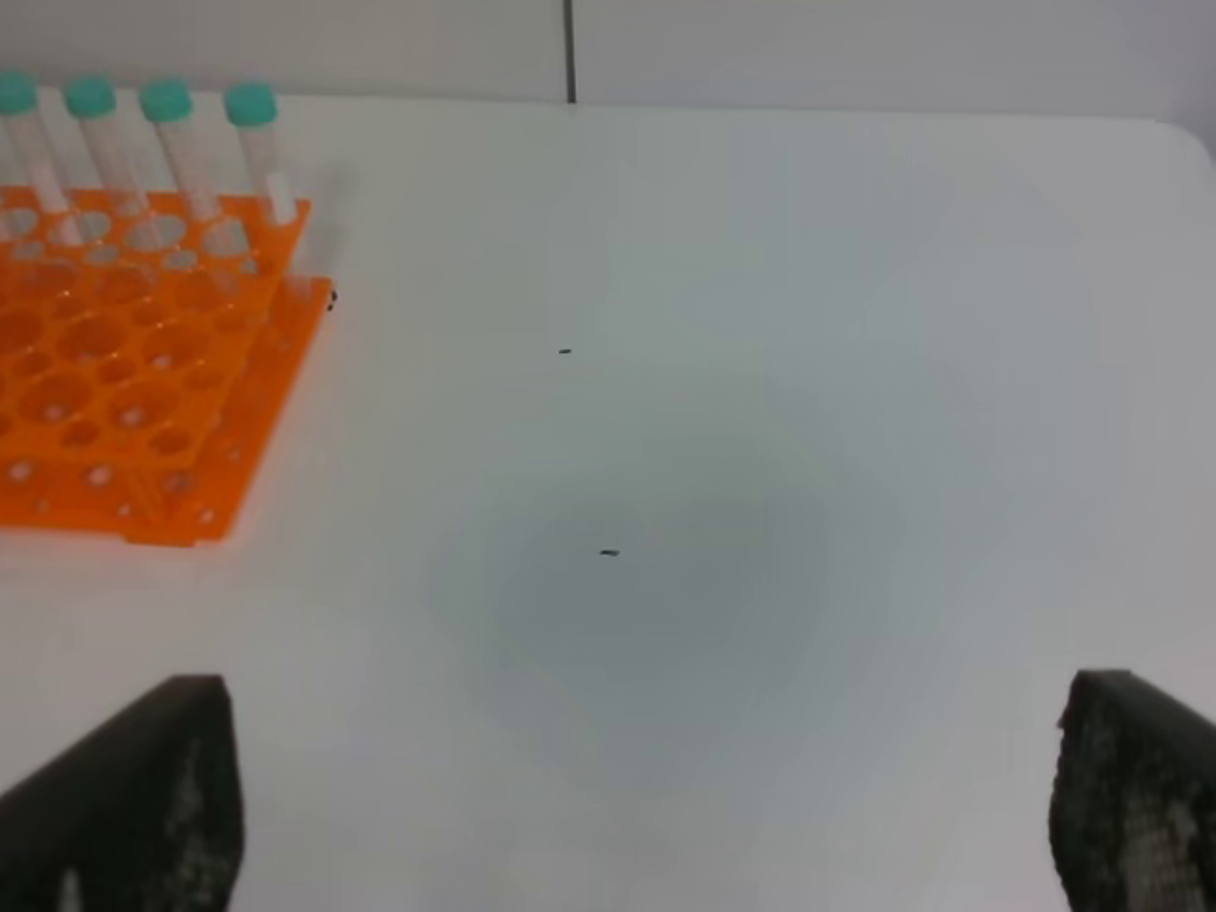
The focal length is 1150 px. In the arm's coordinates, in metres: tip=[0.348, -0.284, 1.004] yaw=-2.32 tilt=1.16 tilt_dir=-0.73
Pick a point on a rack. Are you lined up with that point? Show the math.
Rack: pixel (133, 399)
Spot straight below the gripper: below the picture
Error right in the picture ≈ -0.188 m
Error up in the picture ≈ 0.279 m
Picture right, in the arm's axes = (cos(yaw), sin(yaw)) = (cos(-2.32), sin(-2.32)) = (-0.681, -0.732)
Picture up, in the arm's axes = (-sin(yaw), cos(yaw)) = (0.732, -0.681)
Move = error right * picture right + error up * picture up = -0.188 * (-0.681, -0.732) + 0.279 * (0.732, -0.681) = (0.332, -0.052) m
New position = tip + move = (0.348, -0.284) + (0.332, -0.052) = (0.680, -0.336) m
Length of the move = sqrt(0.332^2 + (-0.052)^2) = 0.336 m
Lined up (within 0.02 m)? 0.336 >= 0.02, so no
